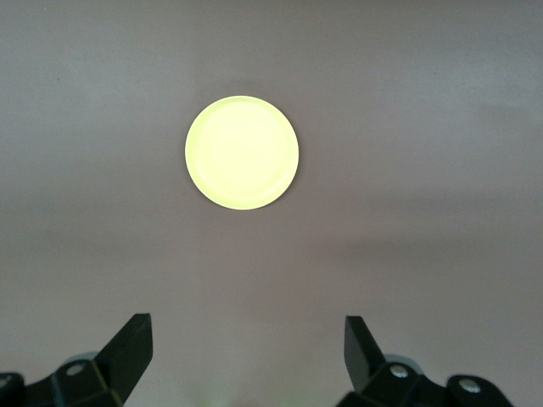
- depth reading for the yellow plate: 543mm
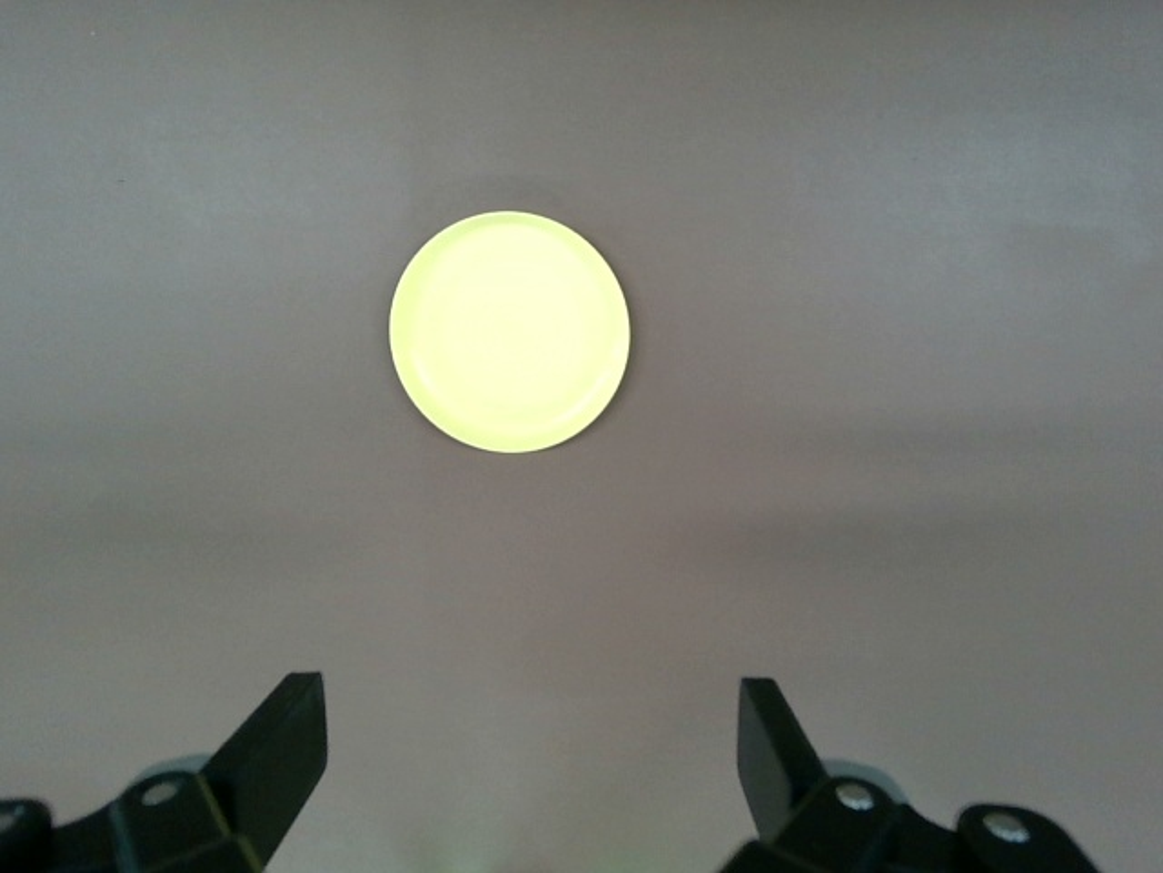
- depth reading for the yellow plate: 552mm
